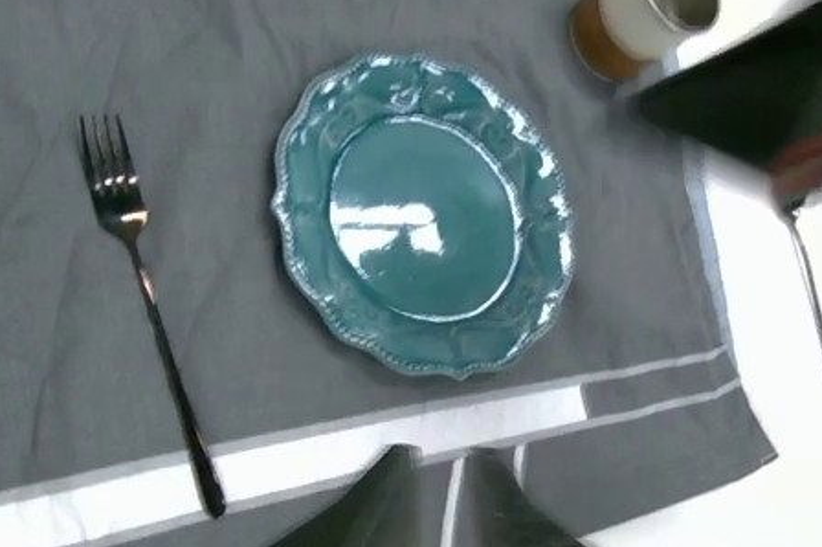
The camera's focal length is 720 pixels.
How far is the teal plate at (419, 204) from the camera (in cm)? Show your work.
Real size ~ 20.4 cm
Edge pixels: (422, 57), (422, 373)
Apparent size = 373 - 57 = 316 px
Depth = focal length * real size / apparent size = 720 * 20.4 / 316 = 46.5 cm
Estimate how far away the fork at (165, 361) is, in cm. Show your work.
Real size ~ 21.3 cm
Edge pixels: (94, 117), (211, 515)
Apparent size = sqrt((211 - 94)**2 + (515 - 117)**2) = 415 px
Depth = focal length * real size / apparent size = 720 * 21.3 / 415 = 37.0 cm
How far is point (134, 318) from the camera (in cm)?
36.4
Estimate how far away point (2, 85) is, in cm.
34.5
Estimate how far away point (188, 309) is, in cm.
37.8
